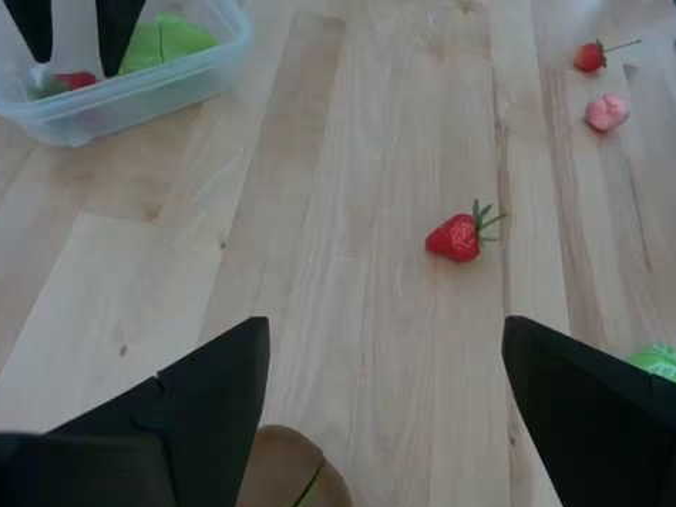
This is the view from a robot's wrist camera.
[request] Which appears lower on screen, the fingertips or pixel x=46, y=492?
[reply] Pixel x=46, y=492
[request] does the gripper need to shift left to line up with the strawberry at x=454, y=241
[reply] No
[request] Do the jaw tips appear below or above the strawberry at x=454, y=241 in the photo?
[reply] Below
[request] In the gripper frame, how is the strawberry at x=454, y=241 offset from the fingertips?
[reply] Right: 0.057 meters, down: 0.035 meters and forward: 0.189 meters
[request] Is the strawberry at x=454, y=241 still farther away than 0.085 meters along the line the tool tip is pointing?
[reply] Yes
